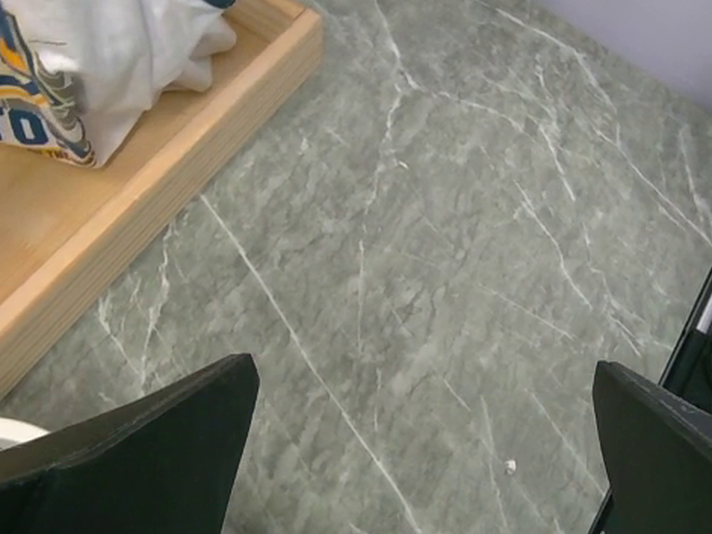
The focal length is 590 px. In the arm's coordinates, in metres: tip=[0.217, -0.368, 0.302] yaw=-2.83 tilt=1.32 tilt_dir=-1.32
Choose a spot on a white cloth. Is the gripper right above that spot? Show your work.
White cloth: at (91, 24)
Going straight down, the gripper lands at: (351, 498)
Gap right in the picture ~ -0.158 m
Gap up in the picture ~ 0.202 m
Picture right, in the arm's axes = (cos(yaw), sin(yaw)) = (cos(-2.83), sin(-2.83)) = (-0.952, -0.307)
Picture up, in the arm's axes = (-sin(yaw), cos(yaw)) = (0.307, -0.952)
Move = gap right * picture right + gap up * picture up = -0.158 * (-0.952, -0.307) + 0.202 * (0.307, -0.952) = (0.212, -0.144) m
Goal = tip + move = (0.217, -0.368) + (0.212, -0.144) = (0.429, -0.512) m
Length of the move = sqrt(0.212**2 + (-0.144)**2) = 0.256 m
Lined up (within 0.02 m)? 0.256 >= 0.02, so no
